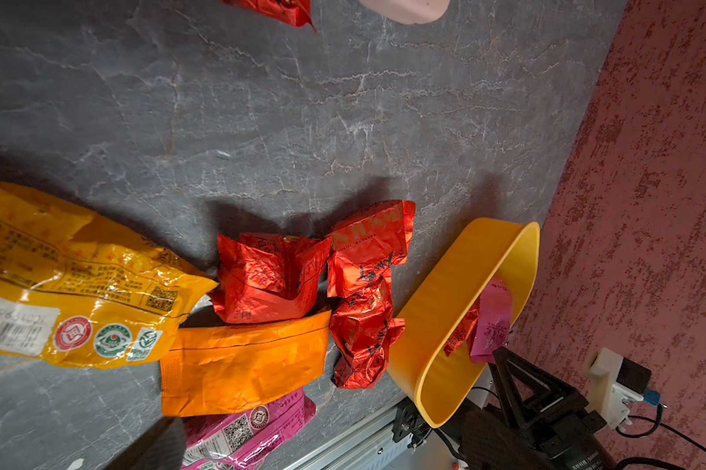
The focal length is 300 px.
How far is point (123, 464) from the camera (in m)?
0.072
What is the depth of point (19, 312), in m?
0.111
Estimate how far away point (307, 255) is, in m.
0.197
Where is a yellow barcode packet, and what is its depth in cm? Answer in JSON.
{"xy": [36, 280], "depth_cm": 11.1}
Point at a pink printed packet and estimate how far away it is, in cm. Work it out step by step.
Location: (496, 297)
Opposite edges: (486, 362), (499, 279)
Size in the image = √((499 − 486)² + (362 − 279)²) = 84 px
Physical size ≈ 10.8 cm
Depth = focal length × physical size / size in the image = 300 × 10.8 / 84 = 38.6 cm
